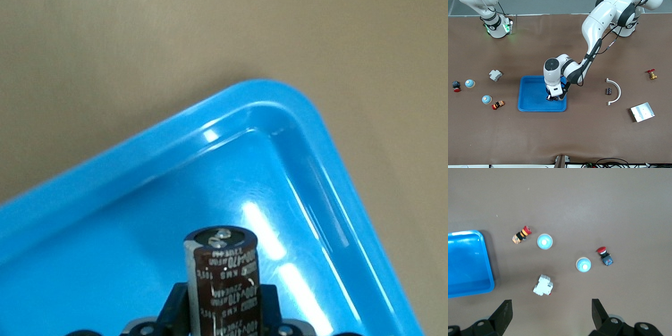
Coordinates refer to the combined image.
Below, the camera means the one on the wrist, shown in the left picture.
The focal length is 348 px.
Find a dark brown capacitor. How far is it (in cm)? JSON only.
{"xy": [223, 299], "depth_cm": 13.0}
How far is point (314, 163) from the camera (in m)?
0.192
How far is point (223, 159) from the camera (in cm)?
20.9
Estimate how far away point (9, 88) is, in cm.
18.7
